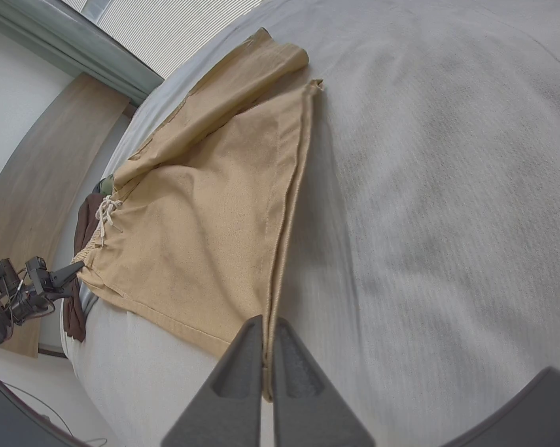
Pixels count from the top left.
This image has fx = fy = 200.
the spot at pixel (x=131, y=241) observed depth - 9.8 in.
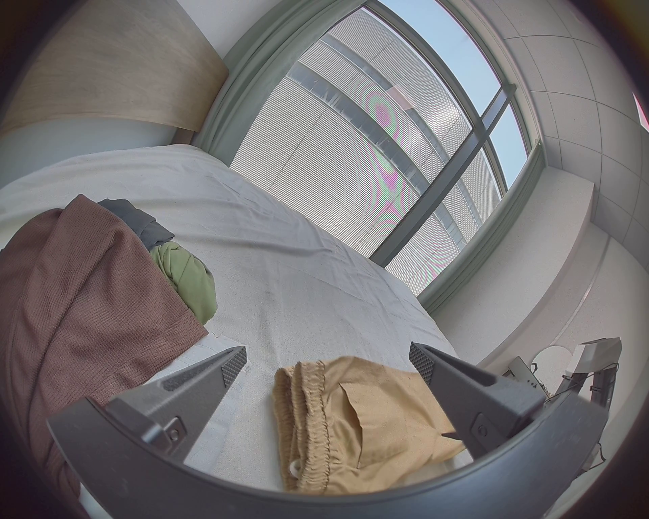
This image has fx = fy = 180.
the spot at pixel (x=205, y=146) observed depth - 29.8 in.
